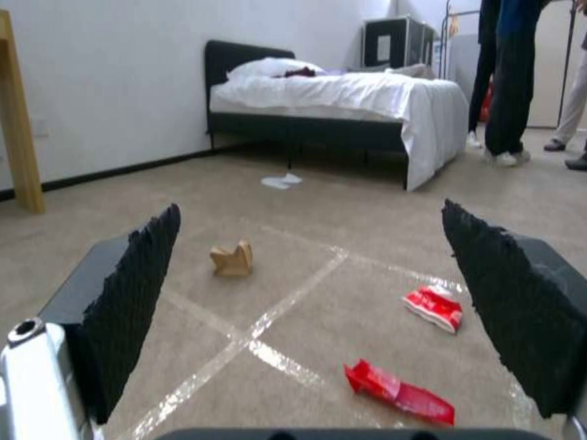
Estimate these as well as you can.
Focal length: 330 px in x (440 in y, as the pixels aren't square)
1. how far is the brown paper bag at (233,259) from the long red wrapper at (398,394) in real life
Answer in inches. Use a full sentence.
From the long red wrapper at (398,394) to the brown paper bag at (233,259) it is 26.5 inches.
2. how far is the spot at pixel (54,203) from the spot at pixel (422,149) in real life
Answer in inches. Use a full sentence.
From the spot at pixel (422,149) to the spot at pixel (54,203) it is 90.1 inches.
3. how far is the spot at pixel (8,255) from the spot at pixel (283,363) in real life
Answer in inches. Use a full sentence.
From the spot at pixel (283,363) to the spot at pixel (8,255) it is 50.5 inches.
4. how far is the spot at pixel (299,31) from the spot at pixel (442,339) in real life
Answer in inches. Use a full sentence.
From the spot at pixel (442,339) to the spot at pixel (299,31) it is 153.5 inches.
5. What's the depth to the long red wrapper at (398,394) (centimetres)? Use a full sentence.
The long red wrapper at (398,394) appears at a camera distance of 69.1 centimetres.
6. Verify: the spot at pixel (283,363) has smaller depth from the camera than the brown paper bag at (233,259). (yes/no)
yes
